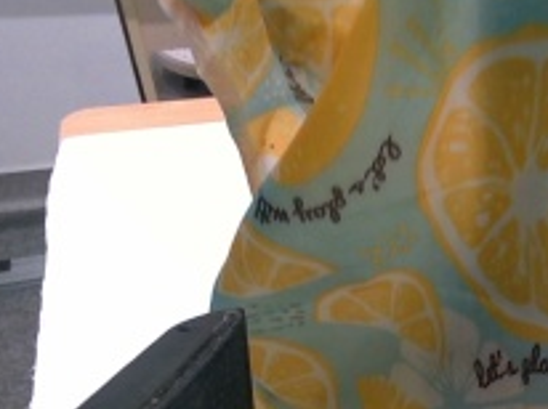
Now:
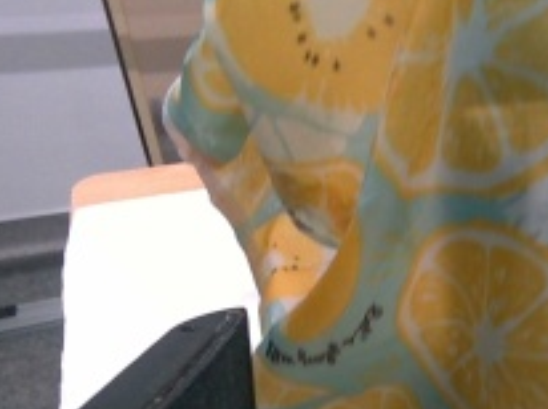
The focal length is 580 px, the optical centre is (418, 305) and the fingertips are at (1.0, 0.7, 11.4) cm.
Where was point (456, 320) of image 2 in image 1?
[490, 177]
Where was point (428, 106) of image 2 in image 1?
out of view
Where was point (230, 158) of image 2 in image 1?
[221, 9]
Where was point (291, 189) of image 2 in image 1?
[289, 35]
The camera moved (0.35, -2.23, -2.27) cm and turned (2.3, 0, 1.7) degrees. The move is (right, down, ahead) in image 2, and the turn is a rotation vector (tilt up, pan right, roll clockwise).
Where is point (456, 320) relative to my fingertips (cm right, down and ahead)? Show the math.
Match in image 1: (490, 177)
Lens distortion: small
Corrected for the turn = (490, 177) rotated by (-2.3, 0, -1.7) degrees = (486, 199)
Disparity in y = 199 - 320 = -121 px
Pixels from centre = 199 - 305 = -106 px
Depth = (focal length * move down - pixels from centre * move ahead) / disparity = (580 * (-2.23) - (-106) * (-2.27)) / (-121) = (-1293.4 - 240.62) / (-121) = -1534.02 / (-121) = 12.7 cm
Right of the camera = (x - centre x) * depth / focal length = (456 - 418) * 12.7 / 580 = 0.8 cm
Down from the camera = (y - centre y) * depth / focal length = (320 - 305) * 12.7 / 580 = 0.3 cm
From the fingertips = (right, down, depth) - fingertips = (0.8, 0.3, 12.7) - (1.0, 0.7, 11.4) = (-0.2, -0.4, 1.3) cm
If I closed now, would that point be between the fingertips? maybe
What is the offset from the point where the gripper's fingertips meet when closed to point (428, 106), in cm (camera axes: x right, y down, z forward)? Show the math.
Match in image 1: out of view, so can't triangulate
Estimated depth: about 10.2 cm
Right of the camera = (x - centre x) * depth / focal length = (428 - 418) * 10.2 / 580 = 0.2 cm
Down from the camera = (y - centre y) * depth / focal length = (106 - 305) * 10.2 / 580 = -3.5 cm
From the fingertips = (right, down, depth) - fingertips = (0.2, -3.5, 10.2) - (1.0, 0.7, 11.4) = (-0.8, -4.2, -1.2) cm
If I closed now, would that point be between the fingertips? no
